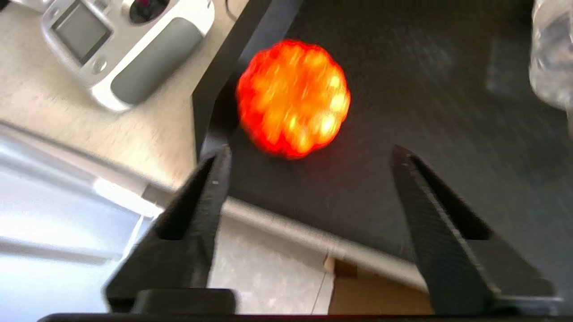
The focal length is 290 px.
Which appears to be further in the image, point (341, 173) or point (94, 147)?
point (94, 147)

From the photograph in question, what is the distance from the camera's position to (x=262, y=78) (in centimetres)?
19.9

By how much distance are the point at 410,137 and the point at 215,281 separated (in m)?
0.972

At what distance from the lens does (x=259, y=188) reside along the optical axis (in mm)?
232

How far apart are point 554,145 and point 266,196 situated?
0.211 meters

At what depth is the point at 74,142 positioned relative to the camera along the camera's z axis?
324mm

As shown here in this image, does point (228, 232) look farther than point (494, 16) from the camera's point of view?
Yes

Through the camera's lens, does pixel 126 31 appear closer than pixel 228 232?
Yes

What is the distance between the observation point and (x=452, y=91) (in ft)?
0.767

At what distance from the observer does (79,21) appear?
323 millimetres

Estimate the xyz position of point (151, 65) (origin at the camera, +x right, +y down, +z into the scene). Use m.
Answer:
(-0.143, -0.103, 0.304)

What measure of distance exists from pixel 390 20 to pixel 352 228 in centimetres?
19.8

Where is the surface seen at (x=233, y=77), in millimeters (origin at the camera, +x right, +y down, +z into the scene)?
(-48, -76, 257)

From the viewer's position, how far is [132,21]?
30.5 cm

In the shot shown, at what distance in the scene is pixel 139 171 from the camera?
0.291 m

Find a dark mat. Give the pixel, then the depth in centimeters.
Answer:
(403, 90), 24.2 centimeters

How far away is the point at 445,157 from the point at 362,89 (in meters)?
0.087

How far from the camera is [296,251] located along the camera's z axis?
1.018m
